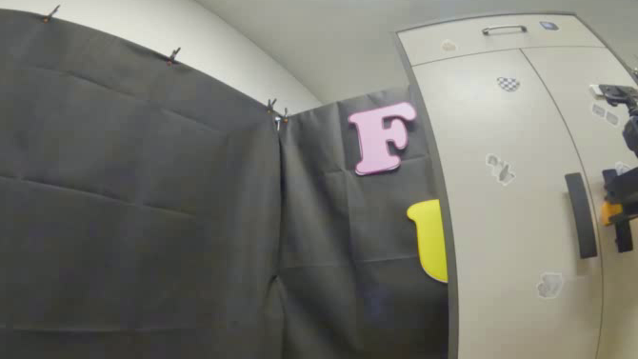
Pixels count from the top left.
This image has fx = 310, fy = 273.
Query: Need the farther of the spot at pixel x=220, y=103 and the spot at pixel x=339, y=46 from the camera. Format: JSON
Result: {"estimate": "spot at pixel x=339, y=46"}
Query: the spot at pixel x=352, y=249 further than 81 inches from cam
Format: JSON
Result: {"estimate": false}
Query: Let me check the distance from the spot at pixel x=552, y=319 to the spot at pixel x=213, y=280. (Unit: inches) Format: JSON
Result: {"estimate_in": 35.7}
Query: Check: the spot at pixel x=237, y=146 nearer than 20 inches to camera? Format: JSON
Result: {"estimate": false}
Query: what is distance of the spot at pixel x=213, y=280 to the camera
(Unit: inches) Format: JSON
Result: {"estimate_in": 34.2}
